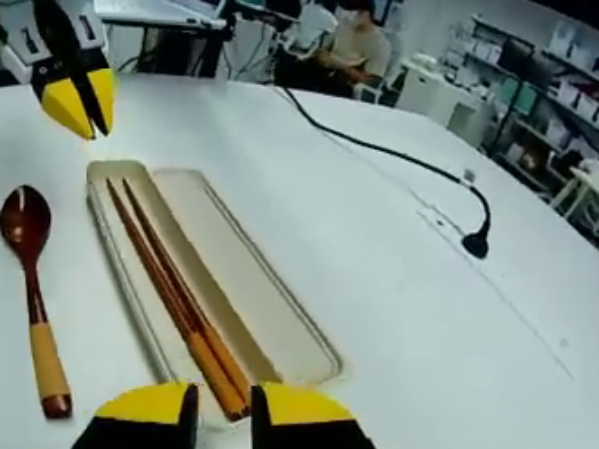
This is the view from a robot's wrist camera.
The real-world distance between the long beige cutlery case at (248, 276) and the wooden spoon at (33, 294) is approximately 0.149 metres.
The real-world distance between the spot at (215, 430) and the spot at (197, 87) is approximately 0.582 metres.
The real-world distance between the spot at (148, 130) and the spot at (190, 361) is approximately 0.316 metres.
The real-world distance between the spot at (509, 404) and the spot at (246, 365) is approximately 0.220 metres.
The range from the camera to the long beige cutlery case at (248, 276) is 0.275 metres.
